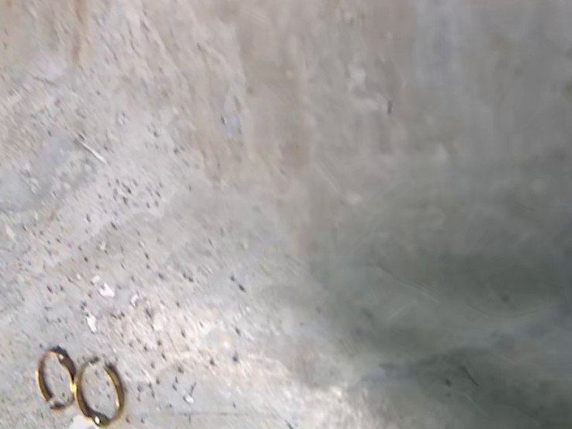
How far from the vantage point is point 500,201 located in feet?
0.425

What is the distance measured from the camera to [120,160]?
0.160 meters

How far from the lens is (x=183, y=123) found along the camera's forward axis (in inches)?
5.99

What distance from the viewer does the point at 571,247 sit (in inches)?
4.99

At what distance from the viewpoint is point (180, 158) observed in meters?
0.154

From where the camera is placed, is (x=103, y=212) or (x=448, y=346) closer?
(x=448, y=346)

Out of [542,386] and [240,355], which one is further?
[240,355]

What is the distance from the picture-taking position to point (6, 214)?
0.590ft

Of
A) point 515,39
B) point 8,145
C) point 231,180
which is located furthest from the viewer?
point 8,145

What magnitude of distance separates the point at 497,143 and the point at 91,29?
0.117 metres

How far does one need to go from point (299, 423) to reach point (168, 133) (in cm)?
8.3

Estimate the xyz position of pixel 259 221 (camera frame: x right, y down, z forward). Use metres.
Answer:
(-0.008, 0.002, 0.147)

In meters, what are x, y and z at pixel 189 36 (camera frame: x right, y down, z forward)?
(-0.028, -0.049, 0.150)

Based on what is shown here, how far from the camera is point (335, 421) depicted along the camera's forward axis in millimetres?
145

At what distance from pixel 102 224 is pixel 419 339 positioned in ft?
0.312

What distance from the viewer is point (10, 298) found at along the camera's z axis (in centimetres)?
18.2

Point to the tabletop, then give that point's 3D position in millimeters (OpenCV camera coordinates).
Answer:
[341, 136], at (12, -18, 139)

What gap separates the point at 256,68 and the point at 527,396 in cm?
9.2
